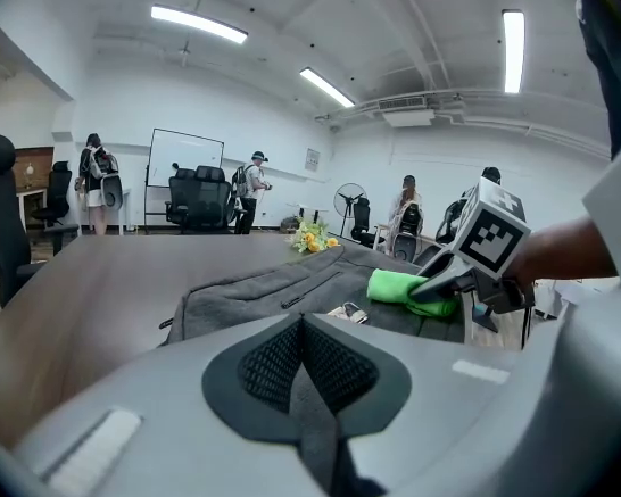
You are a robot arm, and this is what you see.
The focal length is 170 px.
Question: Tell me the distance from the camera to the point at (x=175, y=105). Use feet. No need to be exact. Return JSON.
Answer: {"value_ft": 6}

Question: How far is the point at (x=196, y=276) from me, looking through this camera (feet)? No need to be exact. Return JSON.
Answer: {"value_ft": 1}

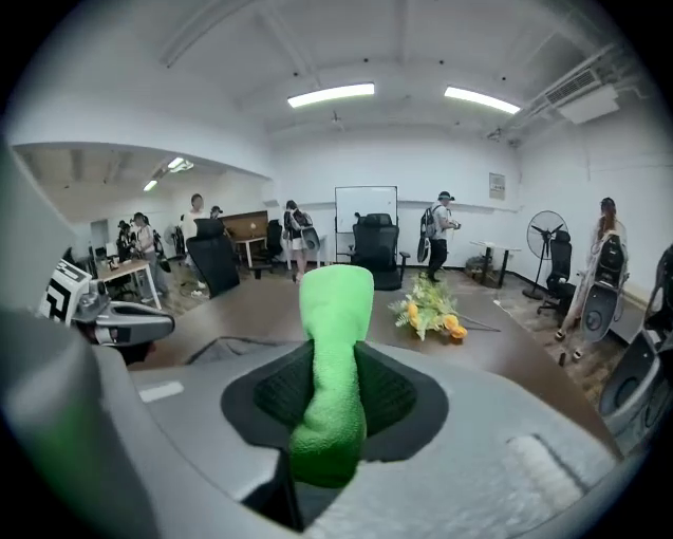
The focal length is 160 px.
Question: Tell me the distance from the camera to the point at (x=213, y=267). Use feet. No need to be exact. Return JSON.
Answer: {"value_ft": 4}

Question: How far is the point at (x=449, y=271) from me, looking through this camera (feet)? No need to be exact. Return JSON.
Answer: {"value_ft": 10}

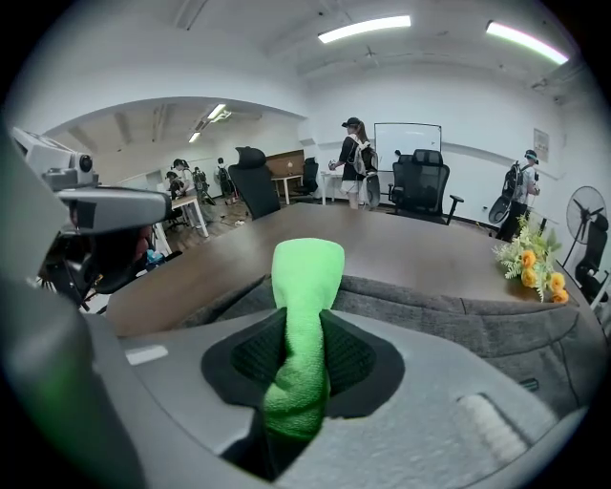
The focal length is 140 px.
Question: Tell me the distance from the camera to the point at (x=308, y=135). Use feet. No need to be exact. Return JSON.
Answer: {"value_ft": 10}

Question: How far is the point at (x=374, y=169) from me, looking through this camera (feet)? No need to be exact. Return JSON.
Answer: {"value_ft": 5}

